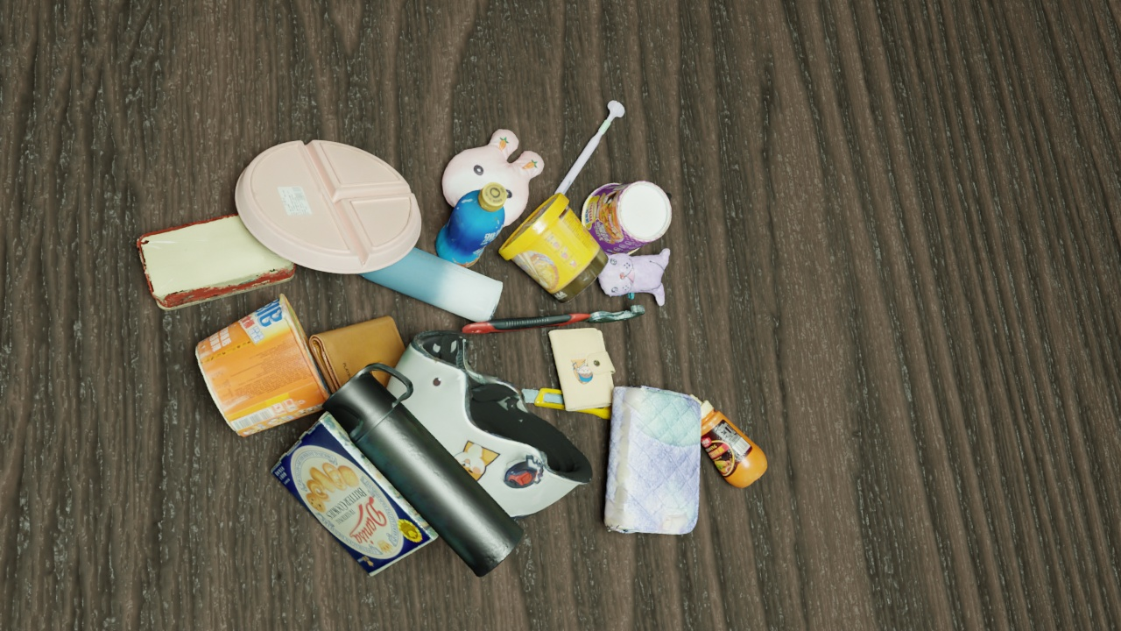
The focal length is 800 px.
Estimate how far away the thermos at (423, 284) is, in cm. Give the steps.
Opposite edges: (370, 271), (489, 319)
True span across the view ≈ 17.0 cm
Span in pixels = √((489 − 370)² + (319 − 271)²) = 128 px
Depth = focal length × true span ÷ span in pixels = 800 × 17.0 ÷ 128 = 106.2 cm
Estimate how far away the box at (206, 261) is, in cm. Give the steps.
Opposite edges: (153, 298), (293, 264)
True span across the view ≈ 17.6 cm
Span in pixels = √((293 − 153)² + (298 − 264)²) = 144 px
Depth = focal length × true span ÷ span in pixels = 800 × 17.6 ÷ 144 = 97.8 cm
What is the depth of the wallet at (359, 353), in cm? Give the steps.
Opposite edges: (318, 365), (398, 331)
True span across the view ≈ 10.9 cm
Span in pixels = √((398 − 318)² + (365 − 331)²) = 87 px
Depth = focal length × true span ÷ span in pixels = 800 × 10.9 ÷ 87 = 100.2 cm
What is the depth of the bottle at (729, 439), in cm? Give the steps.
Opposite edges: (700, 408), (766, 469)
True span across the view ≈ 12.9 cm
Span in pixels = √((766 − 700)² + (469 − 408)²) = 90 px
Depth = focal length × true span ÷ span in pixels = 800 × 12.9 ÷ 90 = 114.7 cm
